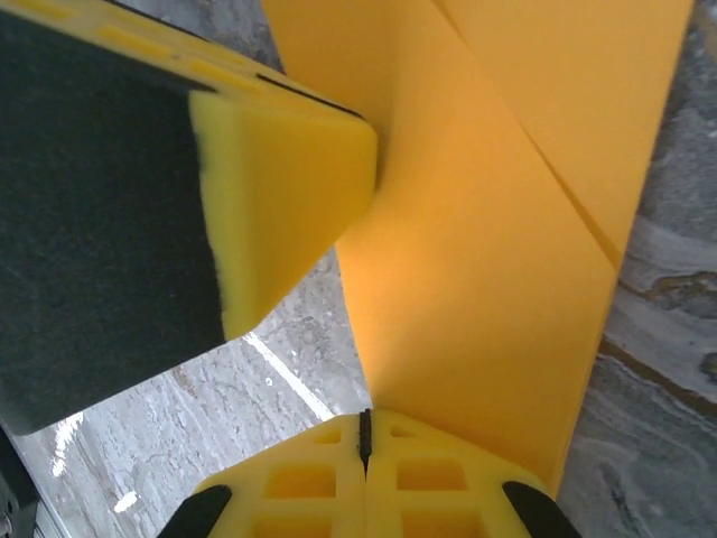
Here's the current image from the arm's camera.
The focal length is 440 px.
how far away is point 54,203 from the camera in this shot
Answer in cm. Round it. 5 cm
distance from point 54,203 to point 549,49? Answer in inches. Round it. 3 in
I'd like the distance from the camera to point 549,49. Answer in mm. 63 mm
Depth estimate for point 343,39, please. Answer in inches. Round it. 3 in
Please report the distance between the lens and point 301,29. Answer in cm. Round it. 9 cm
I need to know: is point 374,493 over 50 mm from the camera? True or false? true
